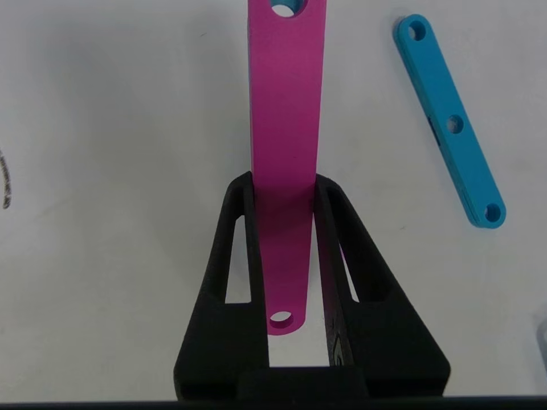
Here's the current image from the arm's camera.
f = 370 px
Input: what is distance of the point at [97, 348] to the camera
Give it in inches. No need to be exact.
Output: 6 in
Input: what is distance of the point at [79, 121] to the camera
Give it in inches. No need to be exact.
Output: 6 in
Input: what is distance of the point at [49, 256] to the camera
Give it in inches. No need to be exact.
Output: 6 in
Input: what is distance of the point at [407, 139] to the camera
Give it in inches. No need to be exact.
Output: 8 in
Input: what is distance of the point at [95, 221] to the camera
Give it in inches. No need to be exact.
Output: 6 in
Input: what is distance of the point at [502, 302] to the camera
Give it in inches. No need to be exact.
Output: 8 in
